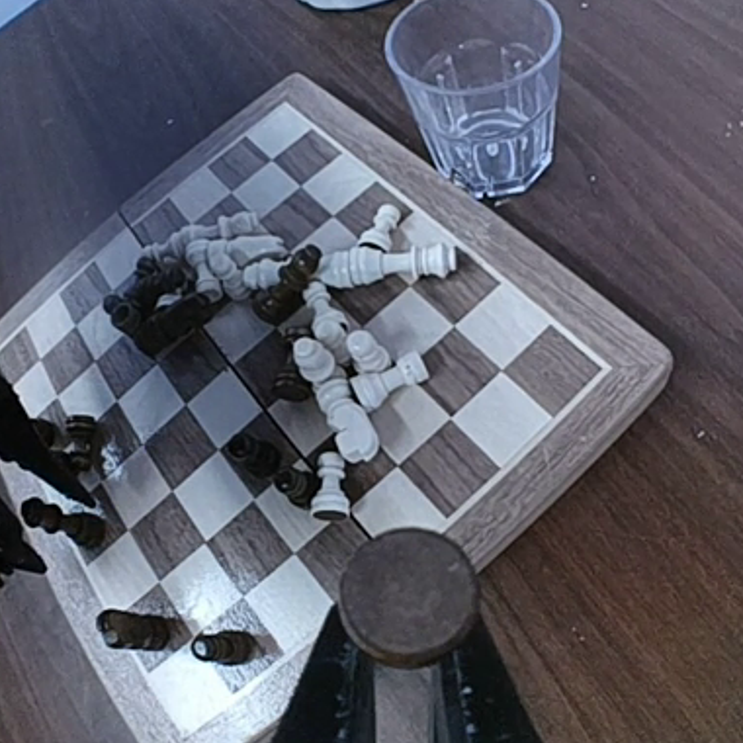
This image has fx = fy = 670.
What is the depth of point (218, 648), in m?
0.23
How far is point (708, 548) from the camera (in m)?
0.24
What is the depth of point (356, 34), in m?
0.45
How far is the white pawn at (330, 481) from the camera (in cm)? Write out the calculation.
Real span ≈ 2.8 cm
Endpoints: (330, 452), (330, 521)
Span in the image = 521 - 452 = 69 px
Distance = focal length × real span / span in the image = 670 × 2.8 / 69 = 27.2 cm
